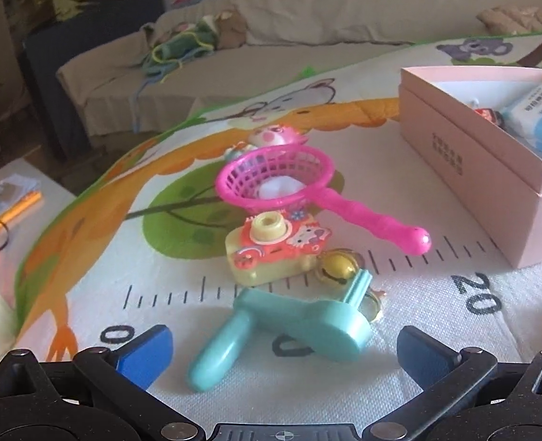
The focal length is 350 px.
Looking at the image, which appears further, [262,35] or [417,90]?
[262,35]

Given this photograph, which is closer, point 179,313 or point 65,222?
point 179,313

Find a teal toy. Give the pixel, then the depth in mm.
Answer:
(297, 323), 146 mm

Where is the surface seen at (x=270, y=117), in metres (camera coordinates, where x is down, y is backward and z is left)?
(-0.124, -0.416, 0.002)

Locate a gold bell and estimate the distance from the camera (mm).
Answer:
(337, 268), 172 mm

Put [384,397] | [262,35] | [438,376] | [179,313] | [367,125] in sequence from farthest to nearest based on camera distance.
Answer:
1. [262,35]
2. [367,125]
3. [179,313]
4. [384,397]
5. [438,376]

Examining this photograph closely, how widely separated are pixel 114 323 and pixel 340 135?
0.853ft

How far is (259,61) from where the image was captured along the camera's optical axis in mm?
1125

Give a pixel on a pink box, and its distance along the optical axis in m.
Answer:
(519,195), 0.150 m

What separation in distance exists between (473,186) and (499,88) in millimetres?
176

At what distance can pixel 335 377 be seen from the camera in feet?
0.469

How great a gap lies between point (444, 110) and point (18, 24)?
2.445 m

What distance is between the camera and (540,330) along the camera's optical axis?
132 mm

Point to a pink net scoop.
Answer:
[282, 181]

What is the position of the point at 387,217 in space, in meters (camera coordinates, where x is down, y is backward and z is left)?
(-0.002, -0.173, -0.059)

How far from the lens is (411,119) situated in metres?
0.282

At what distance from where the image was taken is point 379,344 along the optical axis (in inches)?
5.98

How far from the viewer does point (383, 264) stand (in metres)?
0.193

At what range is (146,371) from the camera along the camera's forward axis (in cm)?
10.7

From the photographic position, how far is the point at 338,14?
117.1 cm

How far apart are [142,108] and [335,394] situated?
1313 mm
